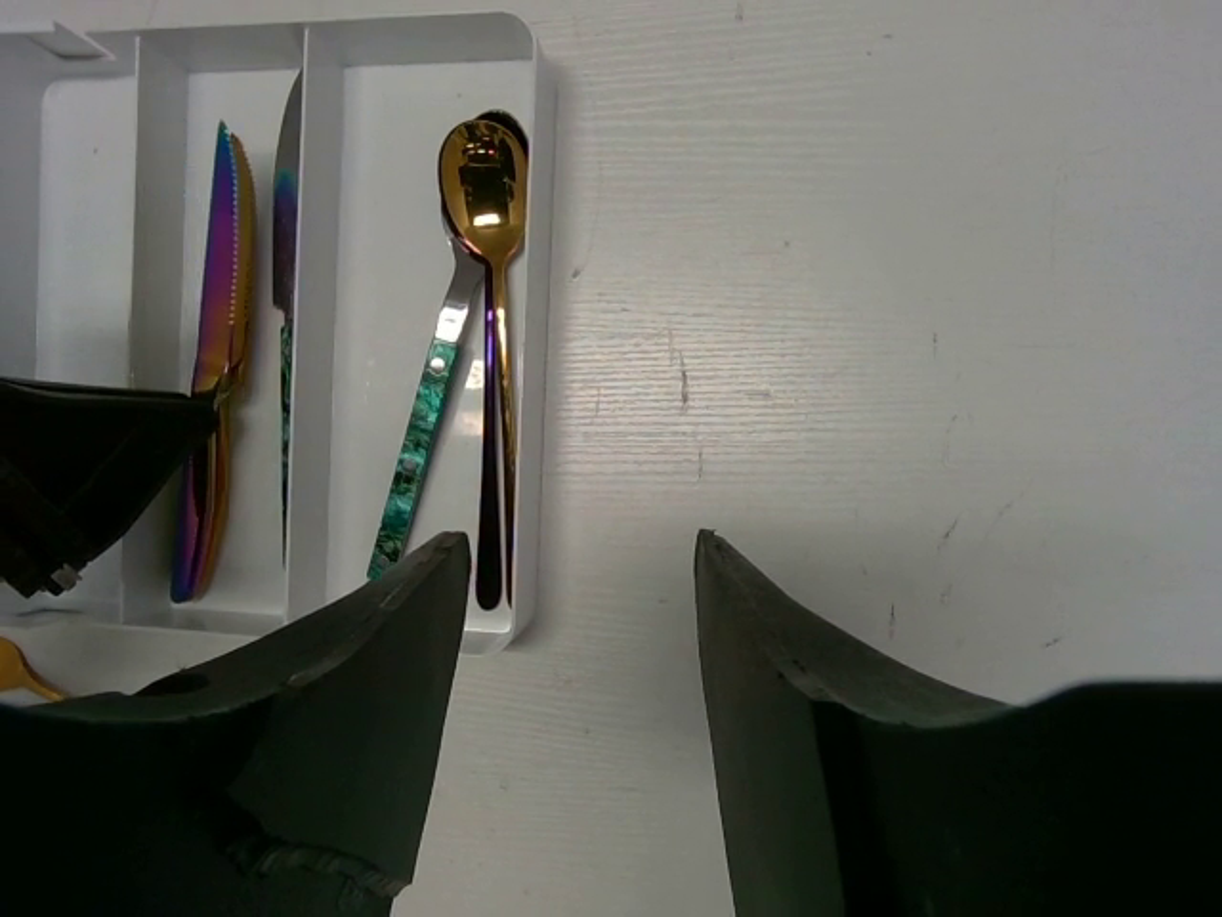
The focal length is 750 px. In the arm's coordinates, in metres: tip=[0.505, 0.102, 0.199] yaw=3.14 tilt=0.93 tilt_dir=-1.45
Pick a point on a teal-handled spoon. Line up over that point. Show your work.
Teal-handled spoon: pixel (421, 449)
Going straight down, the gripper lands at: (665, 522)
Gap right in the image: about -0.107 m
Gap up in the image: about 0.032 m
Image right, in the arm's axes = (cos(yaw), sin(yaw)) = (cos(3.14), sin(3.14)) = (-1.000, 0.002)
Image up, in the arm's axes = (-sin(yaw), cos(yaw)) = (-0.002, -1.000)
Move = gap right * image right + gap up * image up = -0.107 * (-1.000, 0.002) + 0.032 * (-0.002, -1.000) = (0.107, -0.032) m
New position = tip + move = (0.505, 0.102) + (0.107, -0.032) = (0.612, 0.070) m
Length of the move = sqrt(0.107^2 + (-0.032)^2) = 0.112 m
Lined up before moving (within 0.02 m)? 0.112 >= 0.02, so no
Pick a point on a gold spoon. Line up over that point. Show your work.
Gold spoon: pixel (482, 184)
Going straight down, the gripper lands at: (665, 522)
Gap right in the image: about -0.074 m
Gap up in the image: about 0.141 m
Image right, in the arm's axes = (cos(yaw), sin(yaw)) = (cos(3.14), sin(3.14)) = (-1.000, 0.002)
Image up, in the arm's axes = (-sin(yaw), cos(yaw)) = (-0.002, -1.000)
Move = gap right * image right + gap up * image up = -0.074 * (-1.000, 0.002) + 0.141 * (-0.002, -1.000) = (0.074, -0.141) m
New position = tip + move = (0.505, 0.102) + (0.074, -0.141) = (0.579, -0.039) m
Length of the move = sqrt(0.074^2 + (-0.141)^2) = 0.159 m
Lined up before moving (within 0.02 m)? 0.159 >= 0.02, so no
